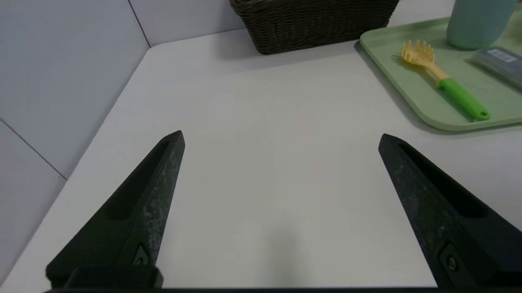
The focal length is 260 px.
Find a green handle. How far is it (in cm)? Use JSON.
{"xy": [448, 84], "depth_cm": 31.0}
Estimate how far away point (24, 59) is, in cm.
29.9
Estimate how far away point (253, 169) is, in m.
0.284
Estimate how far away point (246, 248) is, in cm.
22.2
